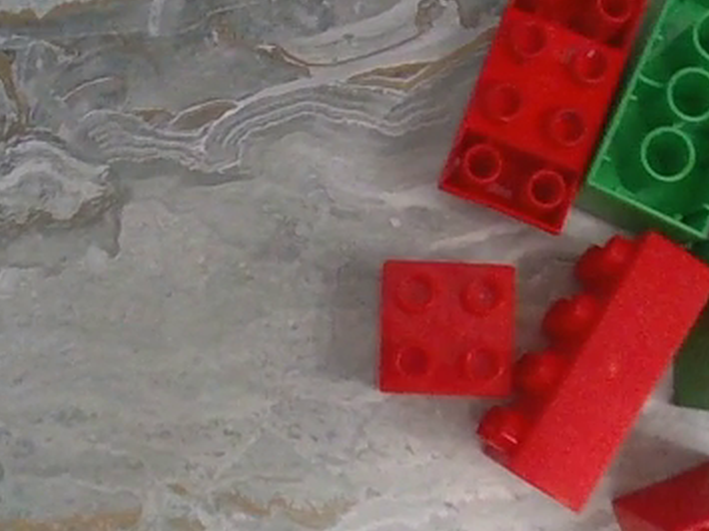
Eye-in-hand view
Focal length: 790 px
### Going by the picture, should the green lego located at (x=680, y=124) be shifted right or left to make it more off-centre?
right

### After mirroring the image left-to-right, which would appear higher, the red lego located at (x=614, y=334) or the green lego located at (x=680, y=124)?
the green lego

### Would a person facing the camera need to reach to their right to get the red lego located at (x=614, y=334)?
no

